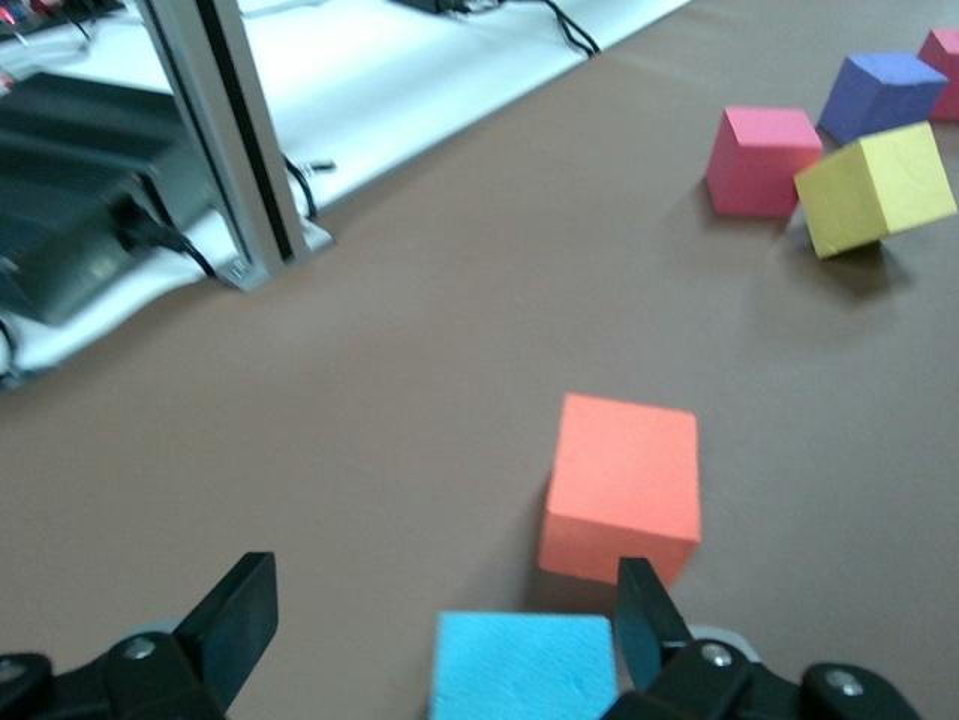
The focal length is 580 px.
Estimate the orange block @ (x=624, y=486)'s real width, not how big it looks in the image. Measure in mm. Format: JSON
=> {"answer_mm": 61}
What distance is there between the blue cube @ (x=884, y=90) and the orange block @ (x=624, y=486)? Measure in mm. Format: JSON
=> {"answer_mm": 463}
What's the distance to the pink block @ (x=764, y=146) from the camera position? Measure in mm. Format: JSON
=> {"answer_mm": 422}
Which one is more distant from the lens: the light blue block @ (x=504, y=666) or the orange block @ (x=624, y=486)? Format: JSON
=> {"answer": "orange block"}
